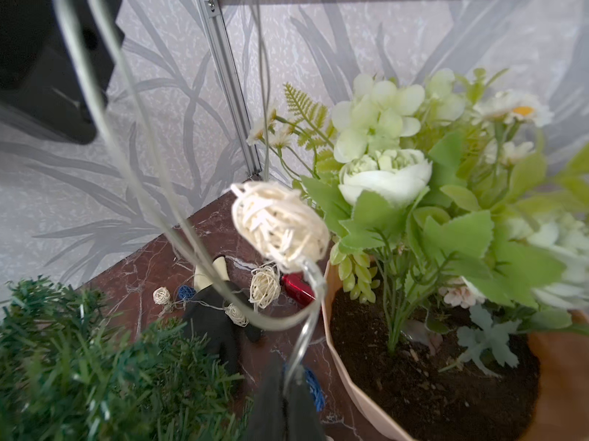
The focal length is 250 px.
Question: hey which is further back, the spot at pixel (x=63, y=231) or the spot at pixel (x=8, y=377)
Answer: the spot at pixel (x=63, y=231)

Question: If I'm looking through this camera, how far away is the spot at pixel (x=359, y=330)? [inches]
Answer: approximately 10.6 inches

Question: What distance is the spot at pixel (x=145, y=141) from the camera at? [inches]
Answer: approximately 21.3 inches

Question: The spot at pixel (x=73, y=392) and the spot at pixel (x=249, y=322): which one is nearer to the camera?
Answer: the spot at pixel (x=73, y=392)

